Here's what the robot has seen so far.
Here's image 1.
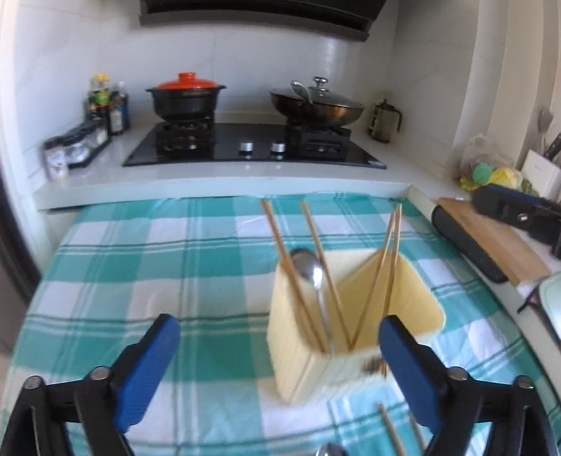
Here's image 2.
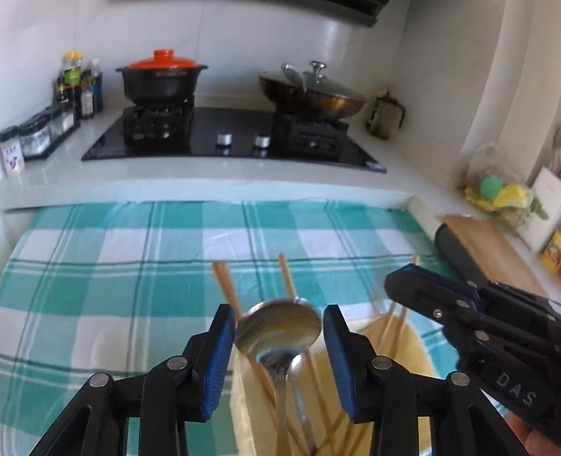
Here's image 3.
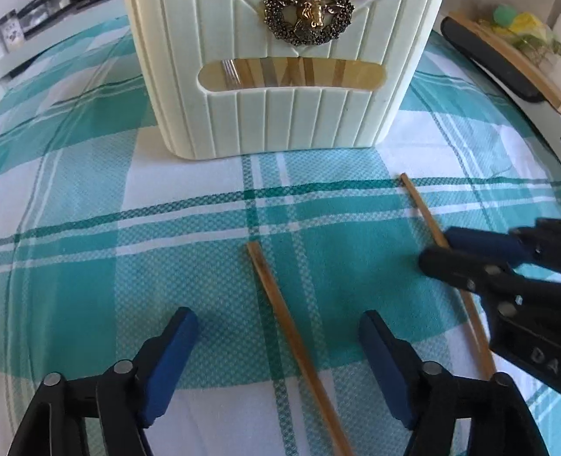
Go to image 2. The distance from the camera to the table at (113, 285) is 32 cm.
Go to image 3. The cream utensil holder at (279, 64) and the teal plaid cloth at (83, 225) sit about 14 cm from each other.
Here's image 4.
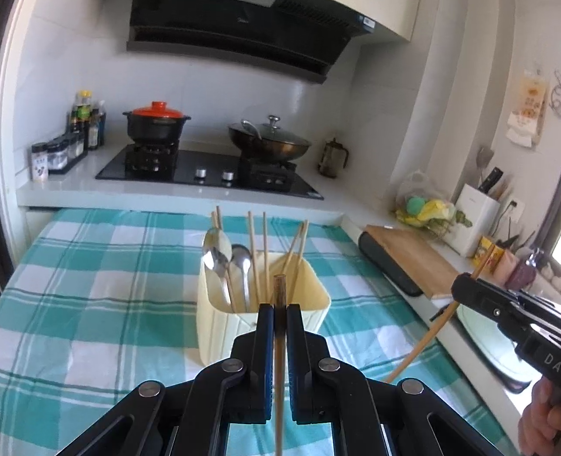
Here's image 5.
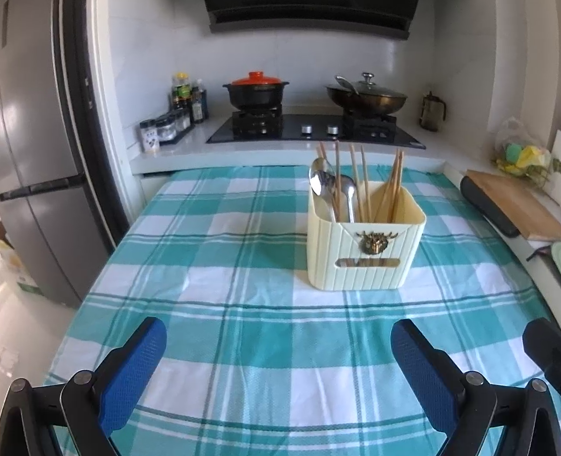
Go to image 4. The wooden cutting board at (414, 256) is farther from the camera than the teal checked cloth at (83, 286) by 28 cm.
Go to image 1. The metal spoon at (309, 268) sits 28 cm from the camera.
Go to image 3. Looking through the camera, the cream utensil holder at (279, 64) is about 11 cm away.
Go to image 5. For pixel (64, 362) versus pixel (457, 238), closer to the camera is pixel (64, 362).
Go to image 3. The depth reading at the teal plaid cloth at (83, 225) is 13 cm.
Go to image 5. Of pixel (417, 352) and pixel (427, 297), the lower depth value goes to pixel (417, 352).
